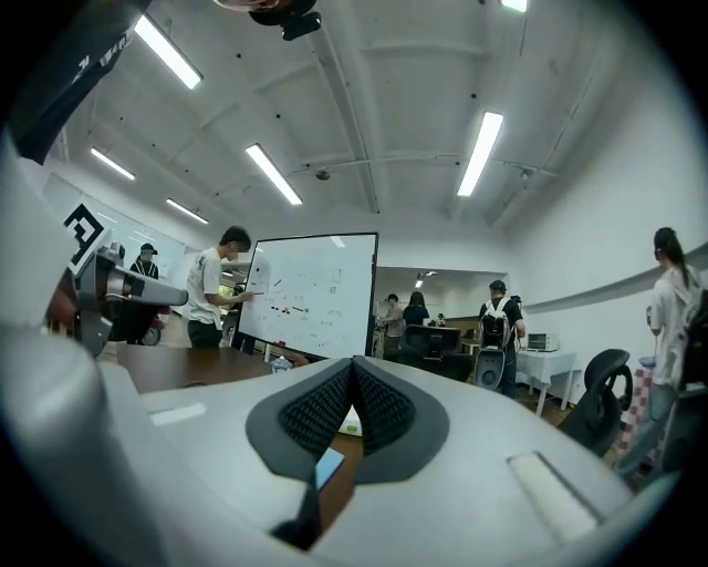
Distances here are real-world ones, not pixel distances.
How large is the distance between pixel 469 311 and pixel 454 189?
332.2 centimetres

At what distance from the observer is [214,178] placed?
2.89m

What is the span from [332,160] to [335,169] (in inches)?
8.16

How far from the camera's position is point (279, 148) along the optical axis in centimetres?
228.6

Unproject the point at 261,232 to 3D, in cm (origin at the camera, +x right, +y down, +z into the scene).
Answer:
(-255.4, -127.8, 417.6)

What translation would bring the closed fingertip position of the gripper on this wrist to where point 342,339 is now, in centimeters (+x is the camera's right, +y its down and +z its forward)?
(-7.0, 33.4, 91.8)

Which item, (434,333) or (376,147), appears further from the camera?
(376,147)

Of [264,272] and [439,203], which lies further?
[439,203]

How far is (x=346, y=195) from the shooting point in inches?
131.14

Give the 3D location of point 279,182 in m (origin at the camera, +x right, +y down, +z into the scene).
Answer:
(-1.059, -1.357, 2.055)

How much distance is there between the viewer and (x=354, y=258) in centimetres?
114.5

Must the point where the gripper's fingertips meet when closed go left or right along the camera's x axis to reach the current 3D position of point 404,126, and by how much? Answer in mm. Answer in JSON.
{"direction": "right", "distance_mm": 664}

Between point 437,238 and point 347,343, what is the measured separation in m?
2.88

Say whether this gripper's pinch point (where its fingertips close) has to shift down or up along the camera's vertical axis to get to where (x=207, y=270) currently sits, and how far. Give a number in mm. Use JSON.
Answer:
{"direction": "up", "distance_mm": 105}

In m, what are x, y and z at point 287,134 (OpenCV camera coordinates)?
(-1.043, -2.227, 2.012)

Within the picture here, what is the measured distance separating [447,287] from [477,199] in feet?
10.93

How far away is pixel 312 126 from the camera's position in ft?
6.21

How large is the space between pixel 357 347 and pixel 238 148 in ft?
12.13

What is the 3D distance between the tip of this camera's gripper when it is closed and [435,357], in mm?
849

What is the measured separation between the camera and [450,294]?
5128mm

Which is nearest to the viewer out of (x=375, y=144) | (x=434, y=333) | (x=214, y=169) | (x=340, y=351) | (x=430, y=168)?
(x=434, y=333)

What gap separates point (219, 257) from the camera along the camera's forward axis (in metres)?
1.05

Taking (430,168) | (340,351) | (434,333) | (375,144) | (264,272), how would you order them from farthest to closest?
(430,168)
(375,144)
(264,272)
(340,351)
(434,333)

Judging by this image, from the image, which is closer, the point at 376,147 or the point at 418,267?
the point at 376,147

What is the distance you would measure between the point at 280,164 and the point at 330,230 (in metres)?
1.70

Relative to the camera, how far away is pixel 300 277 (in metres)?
1.23

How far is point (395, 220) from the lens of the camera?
10.950ft
